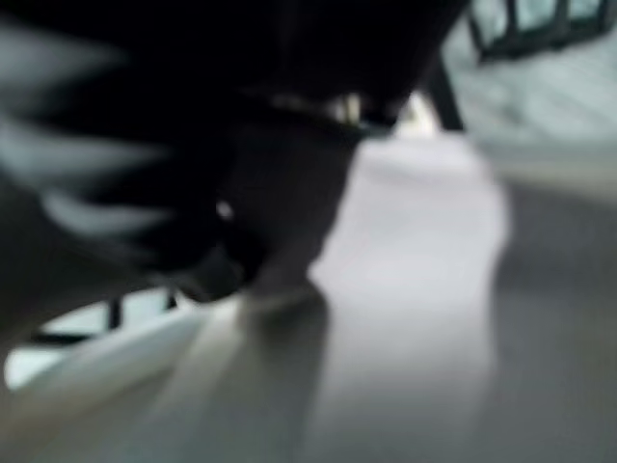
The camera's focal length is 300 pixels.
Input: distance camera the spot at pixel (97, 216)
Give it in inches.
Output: ~2.7 in.
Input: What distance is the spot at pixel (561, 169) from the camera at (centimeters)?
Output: ~13.9 cm.
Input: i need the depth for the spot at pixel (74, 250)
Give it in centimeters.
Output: ~8.8 cm.
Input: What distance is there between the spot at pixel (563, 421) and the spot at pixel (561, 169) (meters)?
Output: ~0.111 m.
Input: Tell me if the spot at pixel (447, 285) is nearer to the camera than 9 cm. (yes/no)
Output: No.
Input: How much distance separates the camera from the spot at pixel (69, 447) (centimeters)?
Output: ~11.2 cm.
